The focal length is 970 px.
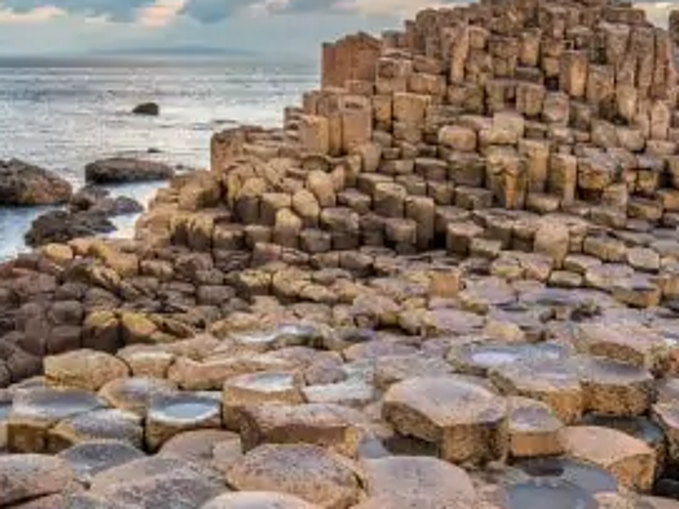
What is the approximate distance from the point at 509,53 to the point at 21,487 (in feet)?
60.0

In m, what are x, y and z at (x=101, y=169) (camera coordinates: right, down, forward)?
(-9.23, -3.27, 38.35)

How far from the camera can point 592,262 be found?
13.9 m

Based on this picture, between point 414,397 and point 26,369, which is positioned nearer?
point 414,397

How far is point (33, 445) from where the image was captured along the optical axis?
6.37 m

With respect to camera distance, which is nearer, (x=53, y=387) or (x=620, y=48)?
(x=53, y=387)

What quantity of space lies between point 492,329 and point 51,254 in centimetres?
922

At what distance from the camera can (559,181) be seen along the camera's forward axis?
671 inches

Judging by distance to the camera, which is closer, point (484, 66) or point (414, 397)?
point (414, 397)

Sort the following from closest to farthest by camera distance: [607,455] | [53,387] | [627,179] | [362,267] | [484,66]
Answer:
1. [607,455]
2. [53,387]
3. [362,267]
4. [627,179]
5. [484,66]

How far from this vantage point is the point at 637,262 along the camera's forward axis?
13.8 m

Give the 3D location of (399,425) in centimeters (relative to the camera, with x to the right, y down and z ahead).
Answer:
(37, 106, 597)

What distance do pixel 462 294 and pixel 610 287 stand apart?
215cm

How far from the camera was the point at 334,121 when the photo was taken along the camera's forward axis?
18.5m

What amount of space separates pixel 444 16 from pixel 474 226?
12.2 metres

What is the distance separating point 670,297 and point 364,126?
24.9ft

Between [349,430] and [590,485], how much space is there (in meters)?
1.42

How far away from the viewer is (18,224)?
2830 cm

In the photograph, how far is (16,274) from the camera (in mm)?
16327

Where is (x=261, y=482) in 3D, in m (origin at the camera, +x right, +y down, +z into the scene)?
(-0.40, 1.18, 4.98)

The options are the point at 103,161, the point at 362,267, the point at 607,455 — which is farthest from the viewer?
the point at 103,161

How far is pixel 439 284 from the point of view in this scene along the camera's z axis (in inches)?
487

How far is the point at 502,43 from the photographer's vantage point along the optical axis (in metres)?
22.1
